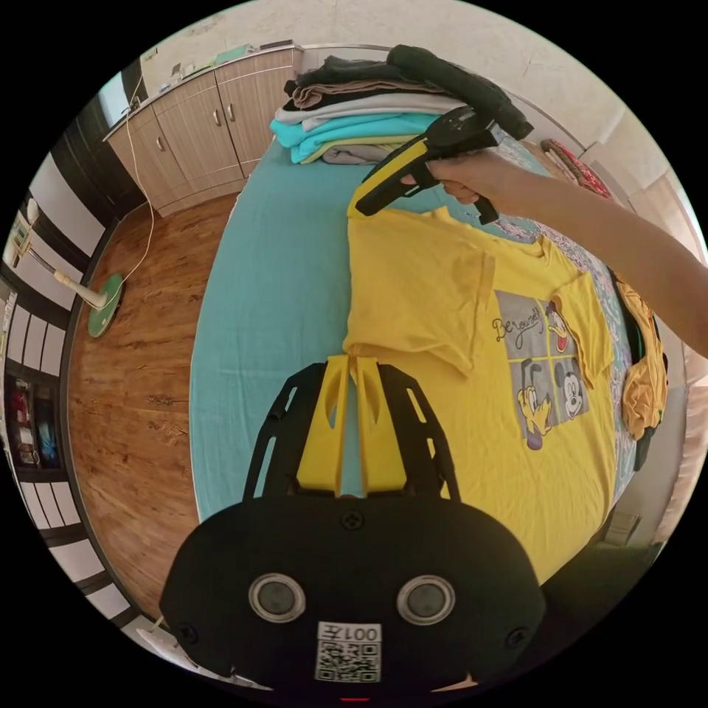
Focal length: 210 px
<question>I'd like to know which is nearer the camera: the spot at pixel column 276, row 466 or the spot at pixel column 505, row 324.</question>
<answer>spot at pixel column 276, row 466</answer>
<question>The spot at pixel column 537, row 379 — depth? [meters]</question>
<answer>0.188</answer>
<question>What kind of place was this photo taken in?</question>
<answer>A bedroom with a wooden floor</answer>
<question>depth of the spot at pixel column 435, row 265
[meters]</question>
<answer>0.203</answer>
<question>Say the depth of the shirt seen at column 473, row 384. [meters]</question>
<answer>0.179</answer>
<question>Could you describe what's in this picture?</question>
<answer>A fisheye view shows two black and yellow grippers, one held in a person's hand, at a yellow T-shirt with cartoon characters on a bed, with a stack of folded clothes behind it and wooden cabinets along the wall.</answer>
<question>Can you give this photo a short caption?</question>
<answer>Two hand-held grippers work on a yellow cartoon T-shirt laid out on a bed.</answer>
